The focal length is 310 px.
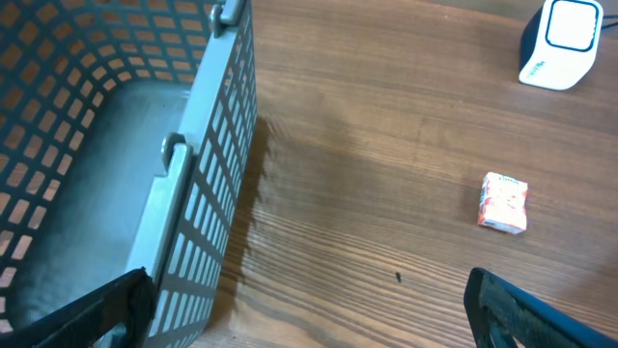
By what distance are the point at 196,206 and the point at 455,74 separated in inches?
19.91

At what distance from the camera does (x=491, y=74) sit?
54.6 cm

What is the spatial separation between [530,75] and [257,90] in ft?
1.515

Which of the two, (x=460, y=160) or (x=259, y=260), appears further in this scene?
(x=460, y=160)

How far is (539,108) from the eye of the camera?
0.517 m

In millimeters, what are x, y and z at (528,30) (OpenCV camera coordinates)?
(387, -254, 545)

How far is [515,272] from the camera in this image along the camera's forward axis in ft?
1.334

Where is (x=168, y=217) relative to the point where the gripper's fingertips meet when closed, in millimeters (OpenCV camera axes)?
(-63, -14, 47)

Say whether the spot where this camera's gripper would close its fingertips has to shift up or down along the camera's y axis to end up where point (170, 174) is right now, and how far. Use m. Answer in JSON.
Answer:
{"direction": "up", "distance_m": 0.034}

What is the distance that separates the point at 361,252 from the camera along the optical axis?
0.417 m

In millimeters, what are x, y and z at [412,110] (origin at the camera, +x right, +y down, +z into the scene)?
(170, -105, 514)

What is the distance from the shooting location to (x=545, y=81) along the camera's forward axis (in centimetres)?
52.2

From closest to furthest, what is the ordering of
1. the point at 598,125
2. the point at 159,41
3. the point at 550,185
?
the point at 159,41
the point at 550,185
the point at 598,125

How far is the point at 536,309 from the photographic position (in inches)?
2.64

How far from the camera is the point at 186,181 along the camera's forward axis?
157 mm

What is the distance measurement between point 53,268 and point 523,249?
60.4 cm

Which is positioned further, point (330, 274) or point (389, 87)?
point (389, 87)

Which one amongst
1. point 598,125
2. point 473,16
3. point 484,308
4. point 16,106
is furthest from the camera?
point 473,16

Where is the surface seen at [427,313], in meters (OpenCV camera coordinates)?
(0.146, 0.172, 0.386)

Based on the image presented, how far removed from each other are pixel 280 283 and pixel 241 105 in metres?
0.226

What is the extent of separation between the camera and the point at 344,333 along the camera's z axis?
1.236 ft

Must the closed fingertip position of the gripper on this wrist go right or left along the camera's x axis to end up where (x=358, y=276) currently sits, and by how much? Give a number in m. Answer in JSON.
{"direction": "right", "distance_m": 0.065}

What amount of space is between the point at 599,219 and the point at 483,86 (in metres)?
0.261

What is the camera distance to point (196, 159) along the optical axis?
0.162m

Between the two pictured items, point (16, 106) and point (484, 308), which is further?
point (16, 106)

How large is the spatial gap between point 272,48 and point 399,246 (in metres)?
0.405

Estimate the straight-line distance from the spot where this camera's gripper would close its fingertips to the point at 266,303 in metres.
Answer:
0.326
